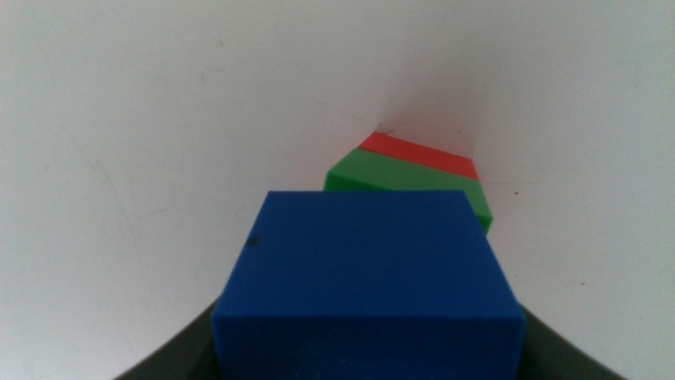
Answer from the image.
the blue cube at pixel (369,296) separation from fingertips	1 inch.
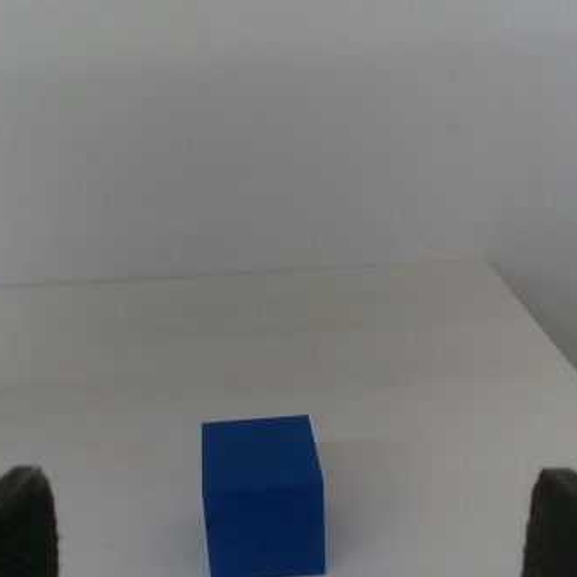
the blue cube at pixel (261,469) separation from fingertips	8 inches.
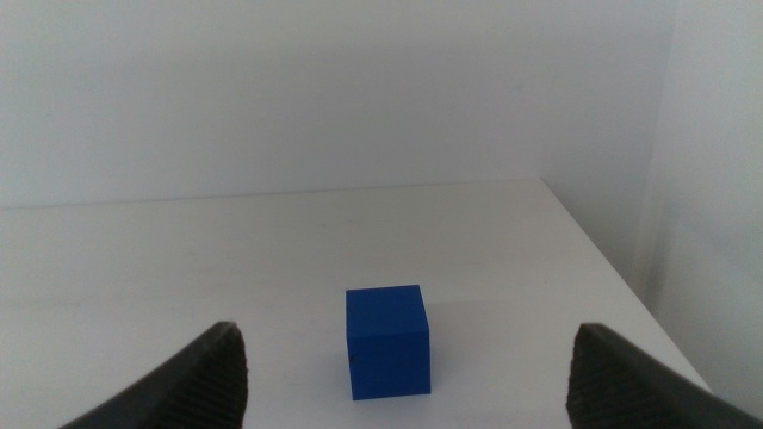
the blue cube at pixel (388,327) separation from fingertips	8 inches.
